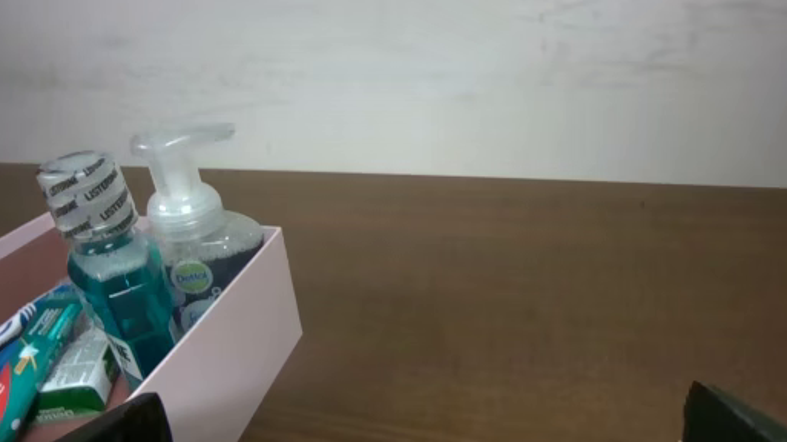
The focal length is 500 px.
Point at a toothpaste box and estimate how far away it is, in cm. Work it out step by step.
Pixel: (75, 390)
Endpoints: (55, 368), (105, 401)
Size in pixels = sqrt((105 - 55)**2 + (401 - 368)**2) = 60 px
True size ~ 3.7 cm
Distance = focal length * true size / size in pixels = 500 * 3.7 / 60 = 30.8 cm
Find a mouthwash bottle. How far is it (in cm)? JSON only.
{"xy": [115, 270], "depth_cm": 21.7}
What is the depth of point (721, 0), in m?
0.482
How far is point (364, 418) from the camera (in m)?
0.306
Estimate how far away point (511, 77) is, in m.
0.559
